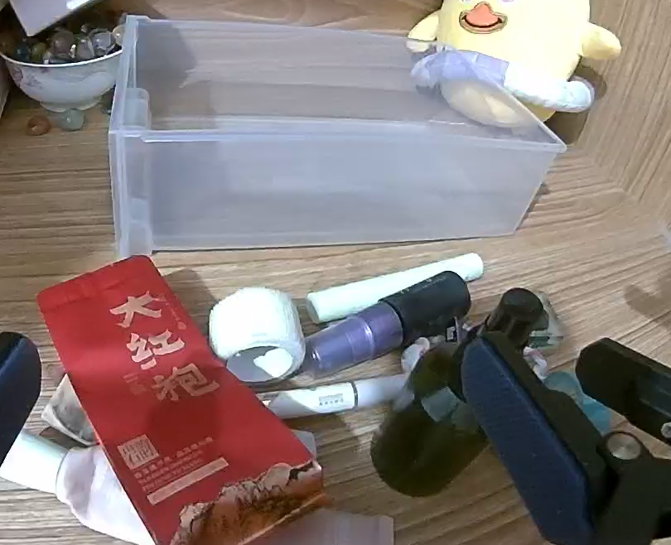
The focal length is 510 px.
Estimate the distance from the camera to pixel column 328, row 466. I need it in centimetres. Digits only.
19.4
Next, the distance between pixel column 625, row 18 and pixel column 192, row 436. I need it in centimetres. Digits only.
48.1
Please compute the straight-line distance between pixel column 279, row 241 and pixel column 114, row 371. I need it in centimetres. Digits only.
12.8
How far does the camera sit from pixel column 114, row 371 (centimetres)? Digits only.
16.9
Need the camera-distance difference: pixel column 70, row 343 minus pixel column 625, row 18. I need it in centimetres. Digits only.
-20.4
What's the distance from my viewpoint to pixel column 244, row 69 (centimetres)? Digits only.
34.7
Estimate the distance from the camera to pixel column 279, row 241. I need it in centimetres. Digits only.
27.4
